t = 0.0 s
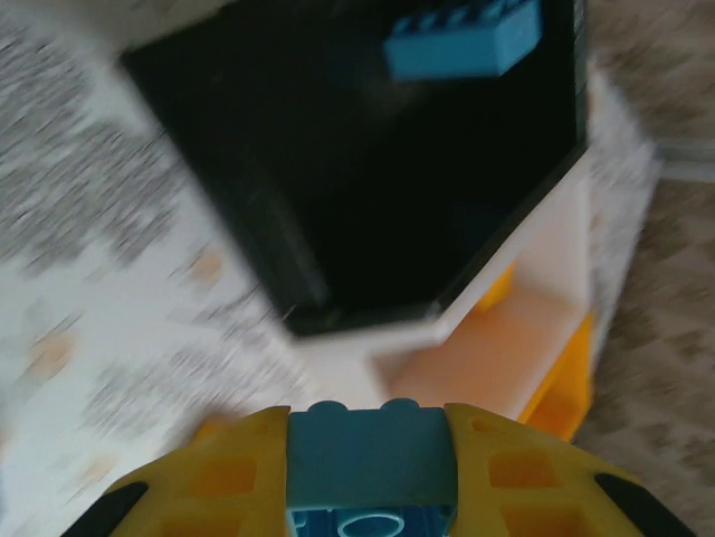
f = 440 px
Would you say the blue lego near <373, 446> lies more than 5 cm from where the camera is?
Yes.
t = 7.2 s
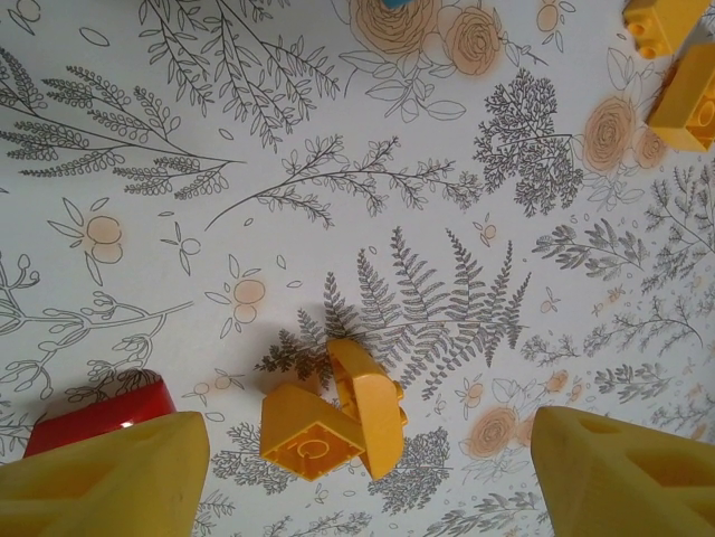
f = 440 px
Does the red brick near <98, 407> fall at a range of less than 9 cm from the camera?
No.
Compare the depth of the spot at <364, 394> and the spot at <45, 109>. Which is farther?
The spot at <364, 394>.
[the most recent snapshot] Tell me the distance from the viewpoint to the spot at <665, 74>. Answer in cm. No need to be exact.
Approximately 24 cm.
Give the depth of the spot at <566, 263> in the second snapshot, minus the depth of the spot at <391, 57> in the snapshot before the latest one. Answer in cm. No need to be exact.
5 cm.
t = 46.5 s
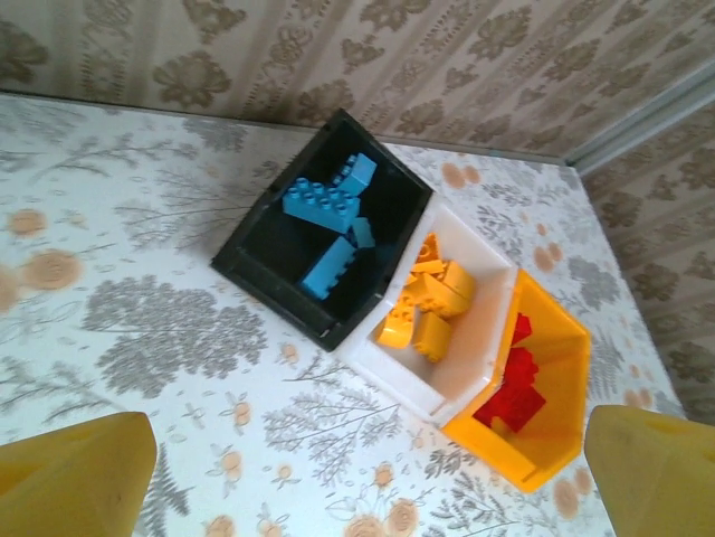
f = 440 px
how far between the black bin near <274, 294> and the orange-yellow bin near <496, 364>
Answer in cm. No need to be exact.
Approximately 20 cm.
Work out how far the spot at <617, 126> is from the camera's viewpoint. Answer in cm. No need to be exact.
Approximately 74 cm.
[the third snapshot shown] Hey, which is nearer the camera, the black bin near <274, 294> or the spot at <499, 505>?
The black bin near <274, 294>.
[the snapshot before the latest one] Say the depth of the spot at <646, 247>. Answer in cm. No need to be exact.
Approximately 29 cm.
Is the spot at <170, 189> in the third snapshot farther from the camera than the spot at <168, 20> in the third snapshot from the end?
Yes.
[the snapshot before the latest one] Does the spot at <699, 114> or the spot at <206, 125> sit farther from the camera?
The spot at <699, 114>.
